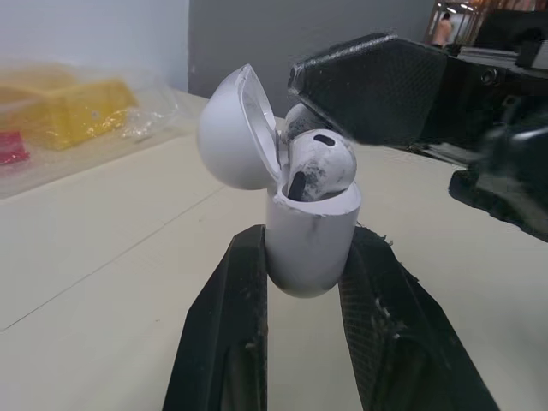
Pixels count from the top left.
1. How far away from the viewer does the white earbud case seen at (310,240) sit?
68 millimetres
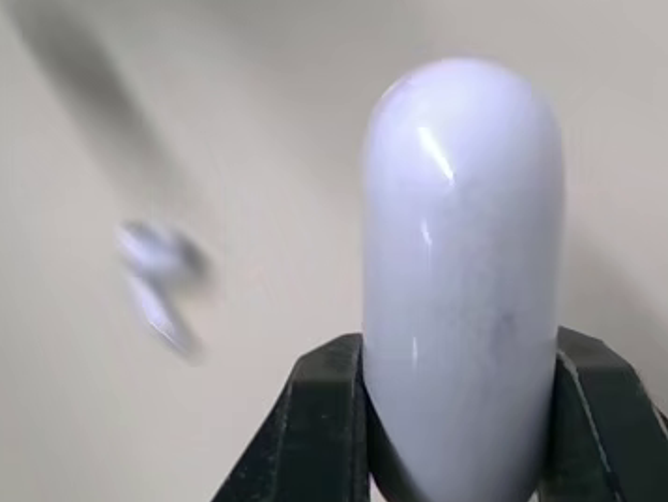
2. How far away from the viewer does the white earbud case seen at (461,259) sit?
71 millimetres
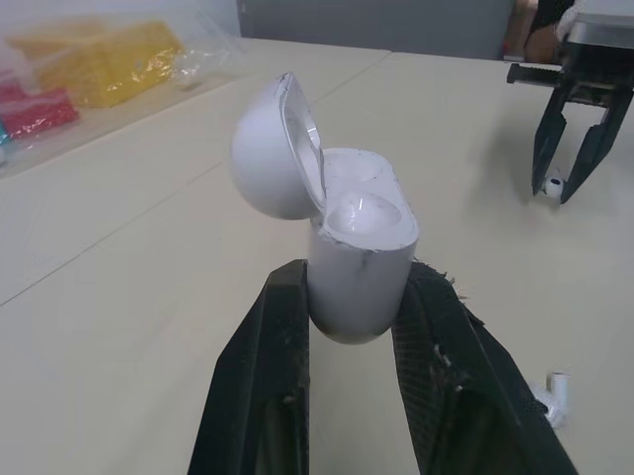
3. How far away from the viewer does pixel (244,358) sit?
64 millimetres
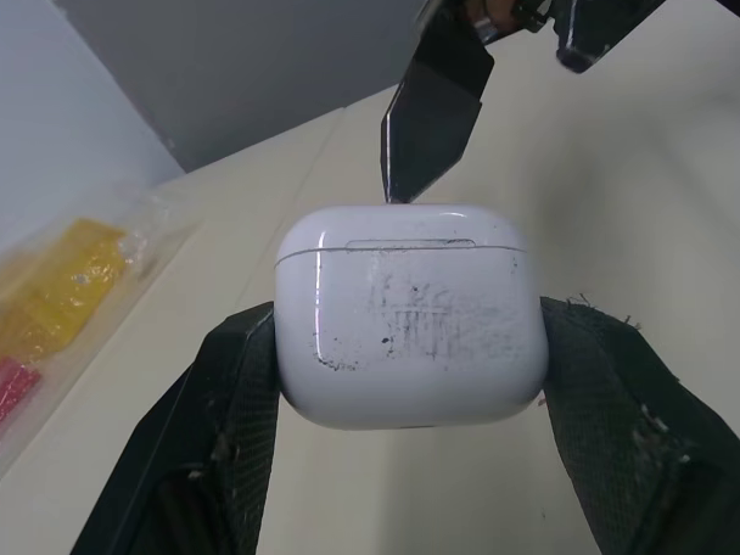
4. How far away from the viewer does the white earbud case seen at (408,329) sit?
82 millimetres
